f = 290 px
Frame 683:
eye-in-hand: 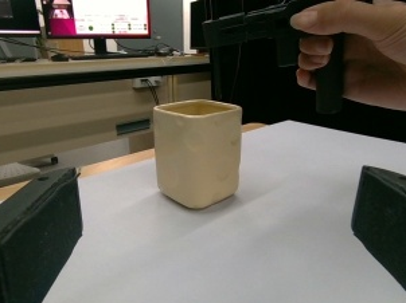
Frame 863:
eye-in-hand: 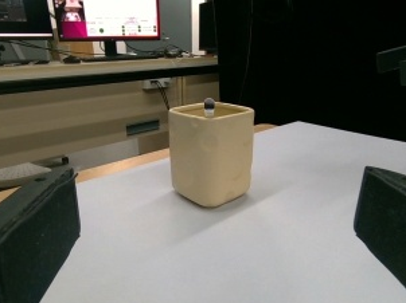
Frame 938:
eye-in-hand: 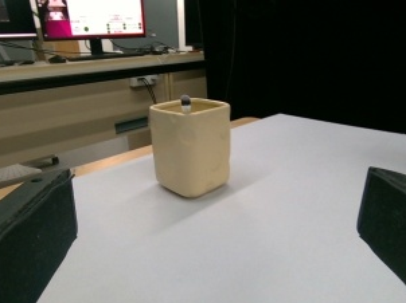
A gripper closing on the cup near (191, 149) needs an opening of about 3.8 inches.
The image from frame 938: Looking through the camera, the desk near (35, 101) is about 52.2 inches away.
